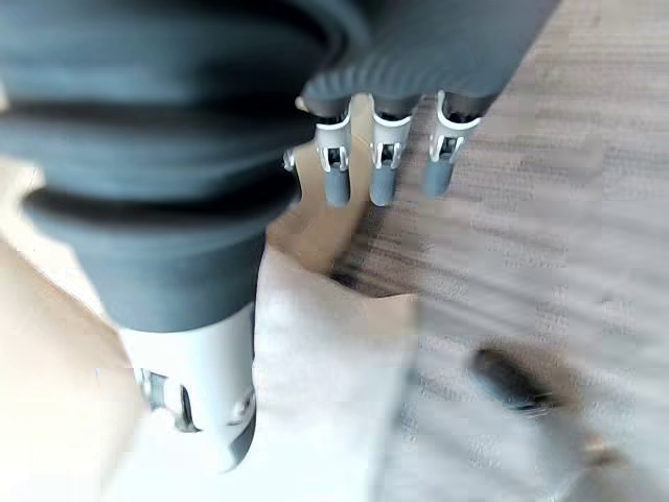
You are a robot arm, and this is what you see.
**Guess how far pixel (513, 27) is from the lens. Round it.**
6 cm

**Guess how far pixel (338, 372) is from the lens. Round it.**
39 cm

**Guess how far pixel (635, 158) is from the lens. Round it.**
55 cm

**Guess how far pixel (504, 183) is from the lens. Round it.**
62 cm

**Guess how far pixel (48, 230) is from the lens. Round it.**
5 cm

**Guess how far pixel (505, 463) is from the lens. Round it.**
52 cm

